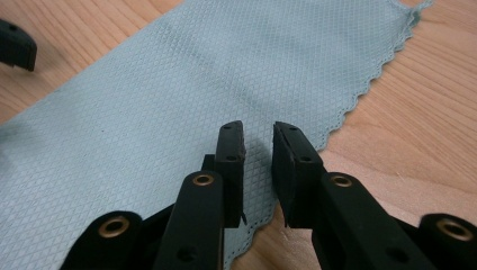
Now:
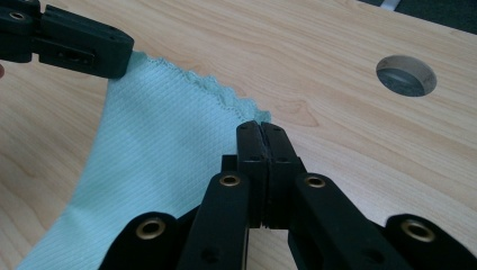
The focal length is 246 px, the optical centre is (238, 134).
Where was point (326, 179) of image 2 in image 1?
on the gripper
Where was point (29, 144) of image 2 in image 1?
out of view
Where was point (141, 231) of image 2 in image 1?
on the gripper
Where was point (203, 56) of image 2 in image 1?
out of view
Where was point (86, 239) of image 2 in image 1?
[209, 15]
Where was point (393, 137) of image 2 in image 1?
out of view
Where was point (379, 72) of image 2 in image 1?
out of view
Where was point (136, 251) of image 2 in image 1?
on the gripper
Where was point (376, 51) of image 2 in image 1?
out of view
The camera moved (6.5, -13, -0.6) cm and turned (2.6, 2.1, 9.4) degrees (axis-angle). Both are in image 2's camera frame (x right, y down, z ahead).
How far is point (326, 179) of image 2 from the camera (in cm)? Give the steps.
Match in image 1: it moves with the camera, so can't triangulate
Depth ≈ 7.4 cm
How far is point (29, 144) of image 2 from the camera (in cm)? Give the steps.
Match in image 1: out of view, so can't triangulate
Depth ≈ 20.6 cm
